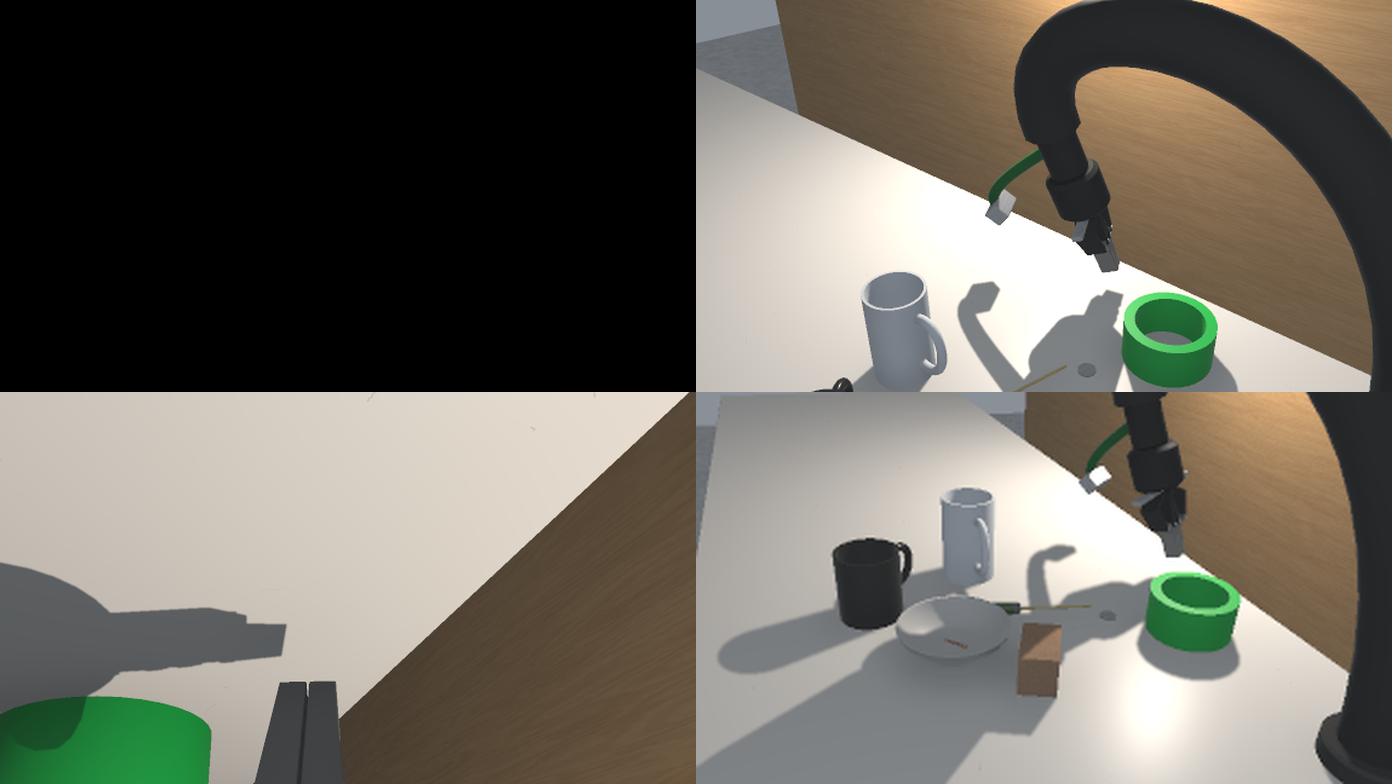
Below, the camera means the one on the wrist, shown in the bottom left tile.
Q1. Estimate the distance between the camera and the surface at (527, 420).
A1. Maybe 0.100 m.

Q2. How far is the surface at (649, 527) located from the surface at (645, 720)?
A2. I'd say 0.152 m.

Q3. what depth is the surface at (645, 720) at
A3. Around 0.307 m.

